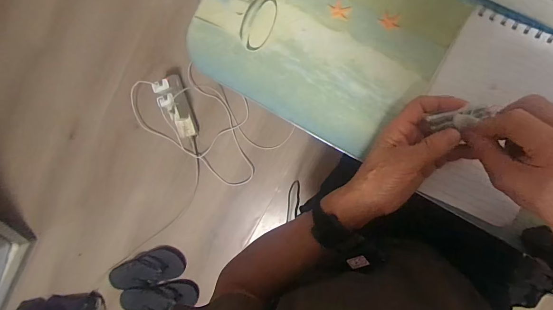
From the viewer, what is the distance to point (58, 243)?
1046mm

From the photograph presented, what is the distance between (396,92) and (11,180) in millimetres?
1207

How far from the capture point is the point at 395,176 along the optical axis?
0.305 m

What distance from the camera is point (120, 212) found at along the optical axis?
0.966 m

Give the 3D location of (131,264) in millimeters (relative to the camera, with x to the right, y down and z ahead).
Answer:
(-469, 356, 989)

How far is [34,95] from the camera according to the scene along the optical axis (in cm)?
94.2

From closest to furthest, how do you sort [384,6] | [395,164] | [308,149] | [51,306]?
1. [395,164]
2. [384,6]
3. [308,149]
4. [51,306]

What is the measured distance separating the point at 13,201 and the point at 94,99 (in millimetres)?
462

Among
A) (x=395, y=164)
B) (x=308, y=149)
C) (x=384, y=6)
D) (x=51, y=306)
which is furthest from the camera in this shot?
(x=51, y=306)

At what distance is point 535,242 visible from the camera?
0.338 meters

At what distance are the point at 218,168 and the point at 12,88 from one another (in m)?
0.674

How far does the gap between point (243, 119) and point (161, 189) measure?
1.146ft

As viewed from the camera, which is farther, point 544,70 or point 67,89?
point 67,89

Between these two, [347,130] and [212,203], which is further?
[212,203]

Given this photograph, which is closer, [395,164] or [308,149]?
[395,164]

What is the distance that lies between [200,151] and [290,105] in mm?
603

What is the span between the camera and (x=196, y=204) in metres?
0.958

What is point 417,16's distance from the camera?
35.0cm

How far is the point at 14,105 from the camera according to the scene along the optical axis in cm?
93.6

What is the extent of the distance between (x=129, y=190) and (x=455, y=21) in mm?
956

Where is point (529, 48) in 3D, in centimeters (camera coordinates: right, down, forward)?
(27.0, -11.5, 32.8)

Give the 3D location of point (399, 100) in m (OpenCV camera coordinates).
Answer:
(0.146, -0.064, 0.361)

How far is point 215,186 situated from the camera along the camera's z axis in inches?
36.84
